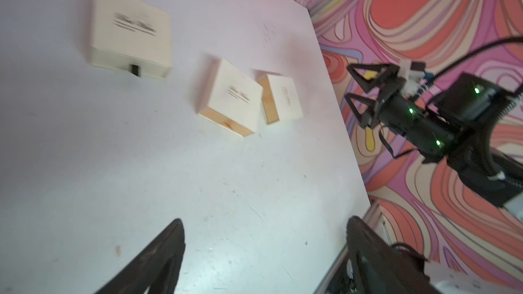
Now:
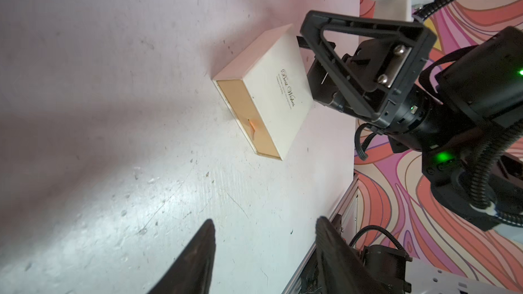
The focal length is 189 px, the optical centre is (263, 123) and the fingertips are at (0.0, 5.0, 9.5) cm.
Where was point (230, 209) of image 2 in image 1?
[249, 213]
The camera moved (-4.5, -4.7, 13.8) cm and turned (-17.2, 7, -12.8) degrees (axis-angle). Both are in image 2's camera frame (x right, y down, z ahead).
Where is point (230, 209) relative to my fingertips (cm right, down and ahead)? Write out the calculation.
Match in image 1: (249, 213)
Lens distortion: small
With the camera's turn undone = (249, 213) rotated by (17.2, -7, 12.8) degrees = (215, 145)
Parallax in y = 145 - 209 = -64 px
Pixels from centre = 145 - 123 = 22 px
Depth = (focal length · move down - pixels from centre · move ahead) / parallax = (189 · (-4.7) - 22 · 13.8) / (-64) = (-888.3 - 303.6) / (-64) = -1191.9 / (-64) = 18.6 cm
Right of the camera ≈ -3.3 cm
Down from the camera ≈ 7.9 cm
Offset = (right, down, depth) - fingertips = (-3.3, 7.9, 18.6) - (0.0, 5.0, 9.5) = (-3.3, 2.9, 9.1) cm
Is that point where the fingertips would close? no
